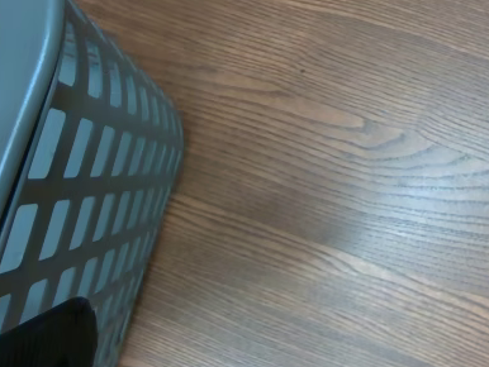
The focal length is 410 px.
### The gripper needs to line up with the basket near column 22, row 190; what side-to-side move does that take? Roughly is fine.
About 10 centimetres left.

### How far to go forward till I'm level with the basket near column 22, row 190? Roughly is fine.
About 6 centimetres.

